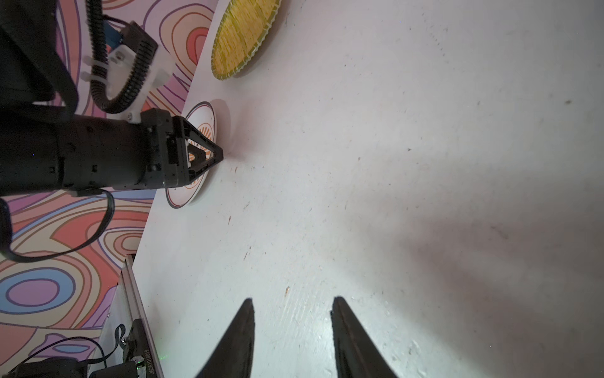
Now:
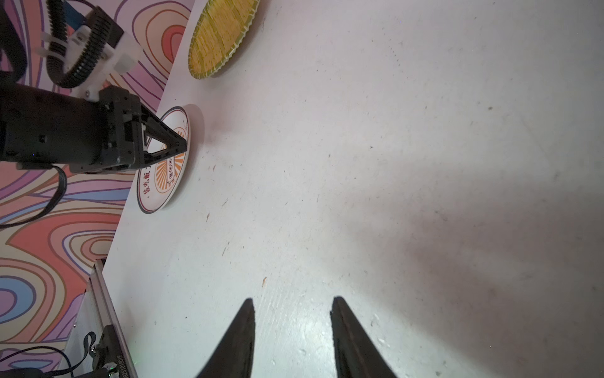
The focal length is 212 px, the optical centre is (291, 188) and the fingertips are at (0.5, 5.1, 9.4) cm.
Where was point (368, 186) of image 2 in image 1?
[406, 194]
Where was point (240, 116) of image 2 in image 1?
[263, 116]
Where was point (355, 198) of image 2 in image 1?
[390, 207]
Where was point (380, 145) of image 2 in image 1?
[419, 147]
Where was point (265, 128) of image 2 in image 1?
[289, 128]
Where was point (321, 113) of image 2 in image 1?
[349, 112]
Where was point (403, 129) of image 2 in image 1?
[449, 129]
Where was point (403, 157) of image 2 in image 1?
[450, 162]
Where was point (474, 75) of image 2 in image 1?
[544, 61]
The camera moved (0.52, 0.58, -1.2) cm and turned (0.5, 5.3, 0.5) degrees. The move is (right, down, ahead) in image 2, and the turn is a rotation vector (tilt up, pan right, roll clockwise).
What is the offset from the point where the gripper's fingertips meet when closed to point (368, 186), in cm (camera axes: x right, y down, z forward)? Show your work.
Same point in image 1: (406, 194)
Lens distortion: small
With the camera's turn undone = (406, 194) rotated by (-0.5, -5.3, -0.5) degrees = (382, 195)
Disparity in x = 382 − 368 = 14 px
Pixels from centre = 382 − 291 = 91 px
Depth = (focal length × move right − pixels from centre × move ahead) ÷ disparity = (212 × 0.52 − 91 × (-1.2)) ÷ 14 = (110.24 − (-109.2)) ÷ 14 = 219.44 ÷ 14 = 15.7 cm
Right of the camera = (x − centre x) × depth ÷ focal length = (368 − 291) × 15.7 ÷ 212 = 5.7 cm
Down from the camera = (y − centre y) × depth ÷ focal length = (186 − 188) × 15.7 ÷ 212 = -0.1 cm
Offset = (right, down, depth) − fingertips = (5.7, -0.1, 15.7) − (0.5, 5.1, 9.4) = (5.2, -5.2, 6.3) cm
Between the fingers? no
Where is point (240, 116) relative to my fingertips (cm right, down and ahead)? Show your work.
Same point in image 1: (263, 116)
Lens distortion: small
With the camera's turn undone = (263, 116) rotated by (-0.5, -5.3, -0.5) degrees = (242, 117)
Disparity in x = 242 − 240 = 2 px, too small to triangulate
Depth ≈ 28.3 cm
Right of the camera ≈ -6.9 cm
Down from the camera ≈ -9.0 cm
Offset = (right, down, depth) − fingertips = (-6.9, -9.0, 28.3) − (0.5, 5.1, 9.4) = (-7.4, -14.1, 18.9) cm
Between the fingers? no
